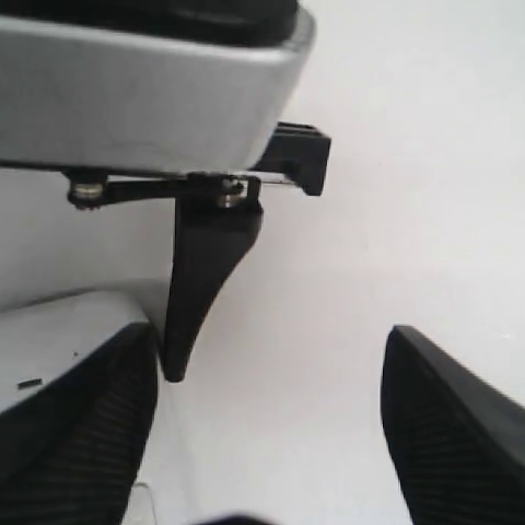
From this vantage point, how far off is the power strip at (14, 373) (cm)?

17.2 cm.

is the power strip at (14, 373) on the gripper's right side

No.

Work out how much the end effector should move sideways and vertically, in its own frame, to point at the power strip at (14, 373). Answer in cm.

Left by 8.0 cm; down by 2.7 cm.

